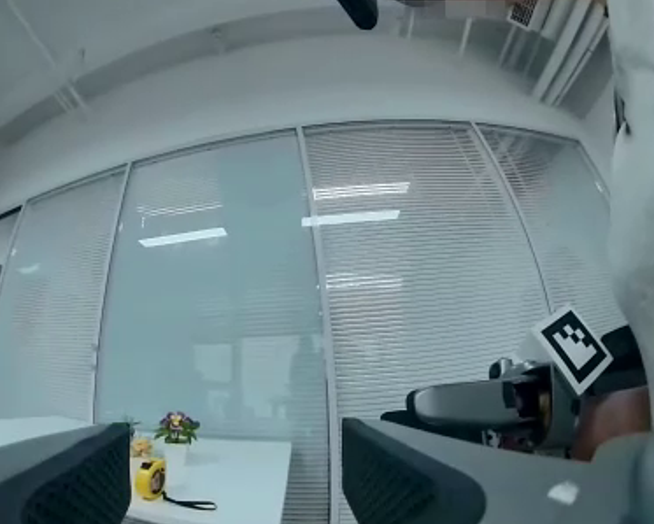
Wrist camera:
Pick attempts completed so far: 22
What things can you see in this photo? Tape measure, potted flowers, white table, glass panels with blinds, gripper fingers, black-and-white marker
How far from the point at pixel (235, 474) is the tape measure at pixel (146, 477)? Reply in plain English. Somewhere around 25.4 centimetres.
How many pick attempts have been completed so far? 22 pick attempts
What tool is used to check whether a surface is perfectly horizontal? A spirit level
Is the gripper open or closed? The gripper is open.
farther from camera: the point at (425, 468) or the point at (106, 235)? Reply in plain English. The point at (106, 235) lies farther out.
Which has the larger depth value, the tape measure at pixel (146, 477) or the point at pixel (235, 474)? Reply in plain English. The point at pixel (235, 474), it's more distant.
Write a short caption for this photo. Gripper in an office near a tabletop
